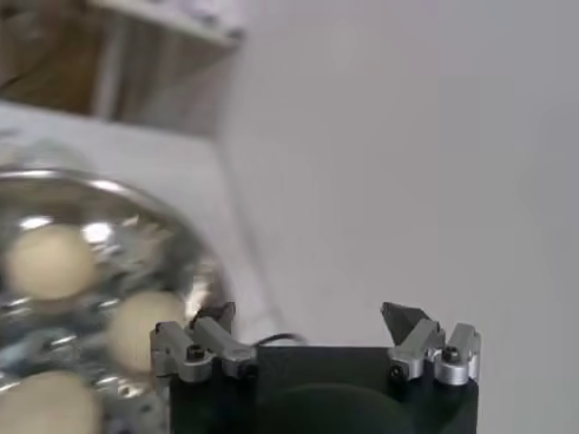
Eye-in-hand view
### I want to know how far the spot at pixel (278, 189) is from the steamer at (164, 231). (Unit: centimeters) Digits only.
30.6

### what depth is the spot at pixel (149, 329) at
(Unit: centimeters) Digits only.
34.2

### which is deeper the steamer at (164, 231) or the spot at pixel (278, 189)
spot at pixel (278, 189)

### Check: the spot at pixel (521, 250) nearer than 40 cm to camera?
Yes.

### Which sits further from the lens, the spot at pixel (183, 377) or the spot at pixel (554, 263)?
spot at pixel (554, 263)

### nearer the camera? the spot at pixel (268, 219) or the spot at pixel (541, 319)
spot at pixel (541, 319)

